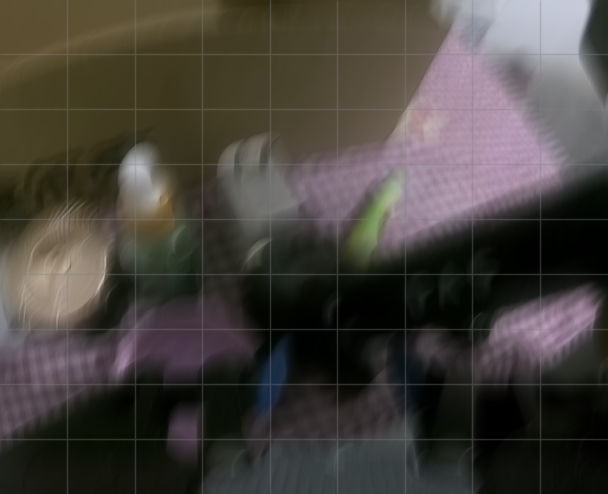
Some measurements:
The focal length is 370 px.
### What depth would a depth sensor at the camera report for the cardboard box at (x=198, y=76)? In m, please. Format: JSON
{"result_m": 0.129}

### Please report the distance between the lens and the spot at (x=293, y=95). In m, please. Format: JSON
{"result_m": 0.160}

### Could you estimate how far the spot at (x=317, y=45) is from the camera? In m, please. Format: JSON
{"result_m": 0.136}

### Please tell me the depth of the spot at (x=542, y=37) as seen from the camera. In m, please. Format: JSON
{"result_m": 1.253}

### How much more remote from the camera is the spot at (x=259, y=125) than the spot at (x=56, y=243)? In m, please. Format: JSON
{"result_m": 0.036}

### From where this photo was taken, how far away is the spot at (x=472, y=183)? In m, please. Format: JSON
{"result_m": 0.248}

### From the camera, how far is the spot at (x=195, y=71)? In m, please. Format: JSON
{"result_m": 0.126}

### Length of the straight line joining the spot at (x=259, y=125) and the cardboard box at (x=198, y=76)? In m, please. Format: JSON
{"result_m": 0.046}

